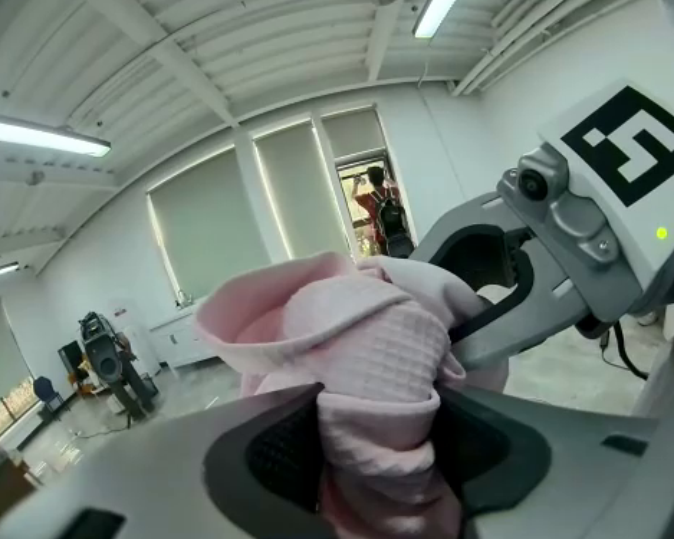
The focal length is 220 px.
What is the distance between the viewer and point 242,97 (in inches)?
81.53

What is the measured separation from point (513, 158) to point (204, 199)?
406.6cm

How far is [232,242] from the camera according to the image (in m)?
2.774

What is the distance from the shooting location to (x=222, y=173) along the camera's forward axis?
8.579 ft

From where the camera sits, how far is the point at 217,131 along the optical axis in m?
2.427

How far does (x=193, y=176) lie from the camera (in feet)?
8.574

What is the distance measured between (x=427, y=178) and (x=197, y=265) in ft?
10.702

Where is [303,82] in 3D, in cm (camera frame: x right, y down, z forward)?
(-45.0, -212.4, 207.6)

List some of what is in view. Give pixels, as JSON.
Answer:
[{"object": "pink waffle-weave cloth", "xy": [375, 374]}]

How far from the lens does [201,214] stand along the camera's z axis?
2.706 m

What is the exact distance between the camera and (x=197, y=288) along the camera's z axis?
2863 millimetres

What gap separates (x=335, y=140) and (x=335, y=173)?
466mm

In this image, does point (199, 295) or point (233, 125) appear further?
point (199, 295)

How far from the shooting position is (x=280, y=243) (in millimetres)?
2754

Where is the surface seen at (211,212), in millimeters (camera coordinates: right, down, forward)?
(-1653, -753, 2700)

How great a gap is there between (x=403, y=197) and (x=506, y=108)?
1.848 metres
